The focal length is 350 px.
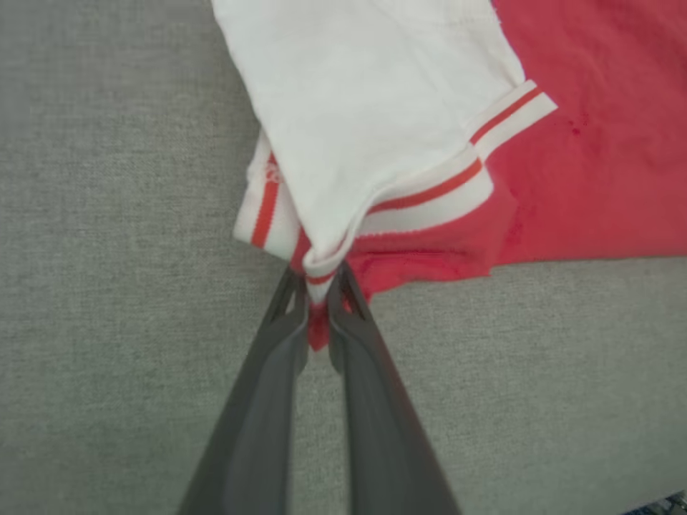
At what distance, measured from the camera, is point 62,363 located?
0.109 m

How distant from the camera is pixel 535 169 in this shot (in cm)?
16.4

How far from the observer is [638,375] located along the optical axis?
182mm

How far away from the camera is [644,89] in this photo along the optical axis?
19.2cm

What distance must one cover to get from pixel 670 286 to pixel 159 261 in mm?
243

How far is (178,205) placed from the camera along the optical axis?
0.123 m

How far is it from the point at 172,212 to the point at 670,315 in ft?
0.793

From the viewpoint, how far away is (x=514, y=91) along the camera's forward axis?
15.6 centimetres

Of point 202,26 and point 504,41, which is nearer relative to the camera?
point 202,26

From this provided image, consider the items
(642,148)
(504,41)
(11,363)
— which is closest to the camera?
(11,363)

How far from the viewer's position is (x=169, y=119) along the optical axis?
126 mm

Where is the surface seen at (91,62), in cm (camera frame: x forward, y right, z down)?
(12.0, -9.7, -7.6)

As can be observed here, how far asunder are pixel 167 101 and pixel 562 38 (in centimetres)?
19.2

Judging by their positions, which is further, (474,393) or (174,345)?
(474,393)

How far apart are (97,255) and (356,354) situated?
10.0 centimetres

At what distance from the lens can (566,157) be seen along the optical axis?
6.72 inches

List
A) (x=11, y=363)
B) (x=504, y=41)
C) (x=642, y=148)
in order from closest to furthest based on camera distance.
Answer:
(x=11, y=363)
(x=504, y=41)
(x=642, y=148)

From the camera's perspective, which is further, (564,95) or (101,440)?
(564,95)

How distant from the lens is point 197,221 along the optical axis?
0.410ft

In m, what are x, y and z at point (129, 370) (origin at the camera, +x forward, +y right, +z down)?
(0.115, -0.075, 0.040)

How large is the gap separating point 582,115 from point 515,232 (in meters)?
0.073

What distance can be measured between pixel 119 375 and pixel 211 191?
0.074 metres

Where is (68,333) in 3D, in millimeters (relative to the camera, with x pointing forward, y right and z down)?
(110, -95, 27)
